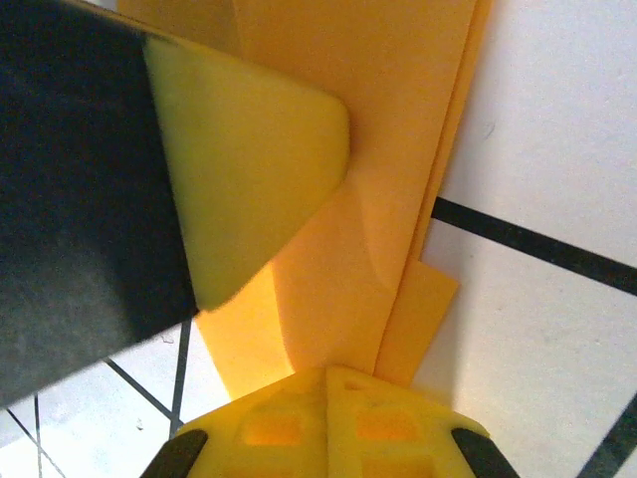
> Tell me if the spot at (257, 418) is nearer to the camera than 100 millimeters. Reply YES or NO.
YES.
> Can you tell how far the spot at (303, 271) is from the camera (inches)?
3.6 inches.
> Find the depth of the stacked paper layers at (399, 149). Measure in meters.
0.072 meters.
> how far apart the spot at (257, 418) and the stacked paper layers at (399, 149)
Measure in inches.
2.2 inches.
